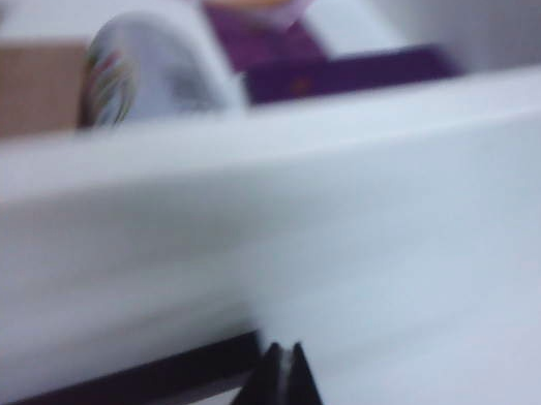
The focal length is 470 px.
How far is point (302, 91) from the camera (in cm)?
31.4
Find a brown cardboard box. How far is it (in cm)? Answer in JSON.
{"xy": [38, 76], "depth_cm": 26.0}
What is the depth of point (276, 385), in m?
0.085
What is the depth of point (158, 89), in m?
0.224
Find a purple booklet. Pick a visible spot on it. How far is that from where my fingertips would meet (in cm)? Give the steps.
Where the fingertips would meet: pixel (285, 359), depth ≈ 9.5 cm
Purple booklet: pixel (287, 80), depth ≈ 32.0 cm
Ahead = object depth − fingertip depth = 32.0 − 9.5 = 22.5 cm
Right of the fingertips ≈ -2.1 cm
Down from the fingertips ≈ -10.1 cm
Distance = √(ahead² + right² + down²) = √(22.5² + (-2.1)² + (-10.1)²) = 24.8 cm
